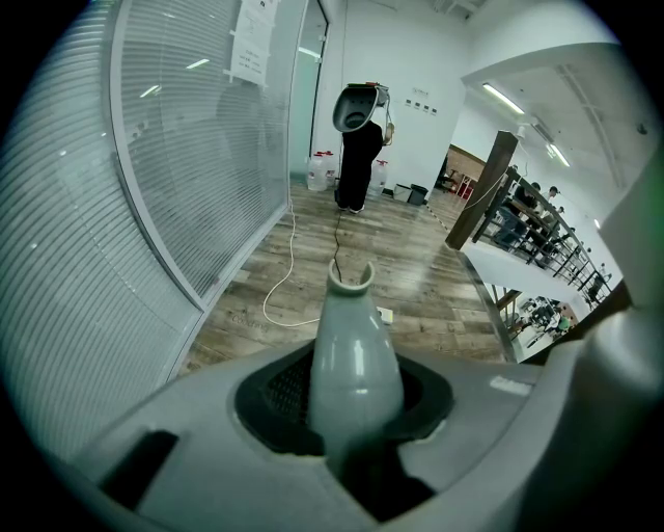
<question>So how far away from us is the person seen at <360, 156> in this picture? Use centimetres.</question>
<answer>Its depth is about 129.3 centimetres.</answer>
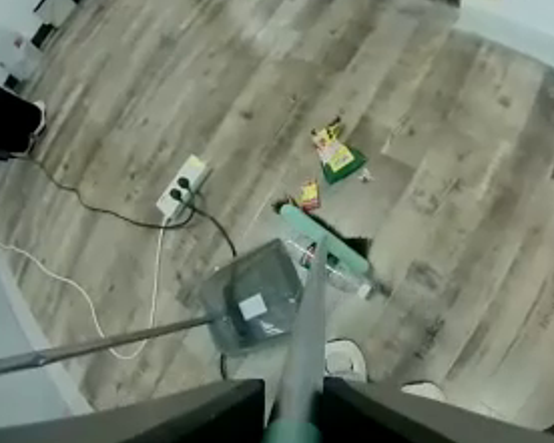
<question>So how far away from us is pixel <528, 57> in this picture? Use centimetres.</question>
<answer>Its depth is about 67.5 centimetres.</answer>
